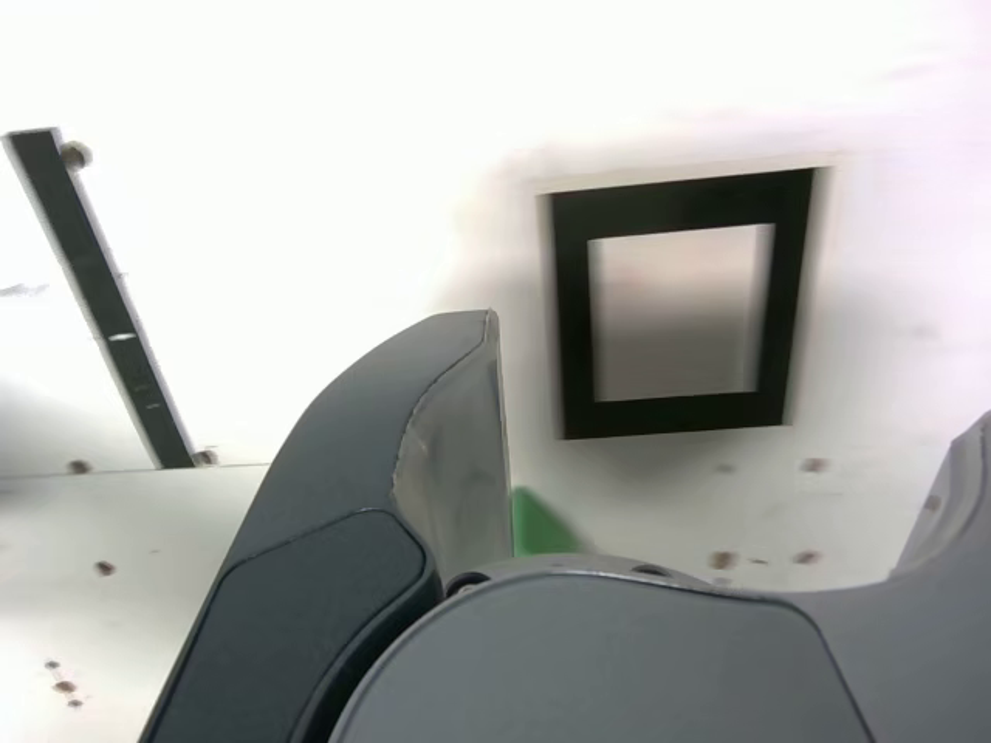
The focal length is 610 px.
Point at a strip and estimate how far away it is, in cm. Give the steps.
Position in the image: (101, 304)
Edges: (27, 130), (173, 468)
Size in pixels = sqrt((173 - 27)^2 + (468 - 130)^2) = 368 px
True size ≈ 14.9 cm
Depth = focal length * true size / size in pixels = 610 * 14.9 / 368 = 24.7 cm
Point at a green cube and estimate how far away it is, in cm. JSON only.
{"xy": [541, 523], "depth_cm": 28.4}
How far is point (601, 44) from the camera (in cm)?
19.4
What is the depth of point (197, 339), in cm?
25.1
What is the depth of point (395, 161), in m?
0.214
